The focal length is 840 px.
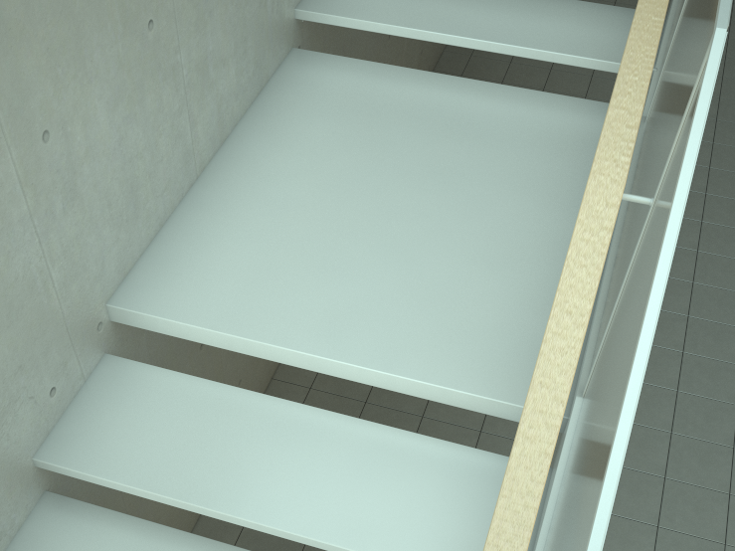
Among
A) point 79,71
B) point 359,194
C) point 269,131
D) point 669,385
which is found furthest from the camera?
point 669,385

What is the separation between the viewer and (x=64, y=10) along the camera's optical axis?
2.40 meters

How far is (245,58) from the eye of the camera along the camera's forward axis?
363 centimetres

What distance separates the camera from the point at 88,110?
2.57 m

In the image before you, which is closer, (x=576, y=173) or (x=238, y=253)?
(x=238, y=253)

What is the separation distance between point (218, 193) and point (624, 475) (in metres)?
2.50

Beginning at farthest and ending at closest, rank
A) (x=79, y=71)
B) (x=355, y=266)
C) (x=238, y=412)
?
(x=355, y=266) > (x=238, y=412) > (x=79, y=71)

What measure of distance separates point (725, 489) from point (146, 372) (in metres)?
3.06

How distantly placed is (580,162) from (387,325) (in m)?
1.19

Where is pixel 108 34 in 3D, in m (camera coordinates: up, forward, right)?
(0.65, 2.63, -0.73)

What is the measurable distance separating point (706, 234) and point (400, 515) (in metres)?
4.22

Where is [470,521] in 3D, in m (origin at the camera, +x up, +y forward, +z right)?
(-0.69, 2.37, 0.30)

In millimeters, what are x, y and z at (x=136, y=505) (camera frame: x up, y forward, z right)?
(-896, 3274, -931)

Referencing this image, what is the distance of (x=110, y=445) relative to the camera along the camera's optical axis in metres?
2.54

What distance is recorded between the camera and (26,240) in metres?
2.34

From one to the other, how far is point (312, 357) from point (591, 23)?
216cm

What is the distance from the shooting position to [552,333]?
178cm

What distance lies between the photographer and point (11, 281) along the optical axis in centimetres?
230

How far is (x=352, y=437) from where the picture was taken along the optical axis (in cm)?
260

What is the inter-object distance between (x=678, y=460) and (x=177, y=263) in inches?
113

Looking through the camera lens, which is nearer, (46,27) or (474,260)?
(46,27)

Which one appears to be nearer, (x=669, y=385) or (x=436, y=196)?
(x=436, y=196)

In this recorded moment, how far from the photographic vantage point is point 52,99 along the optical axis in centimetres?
239
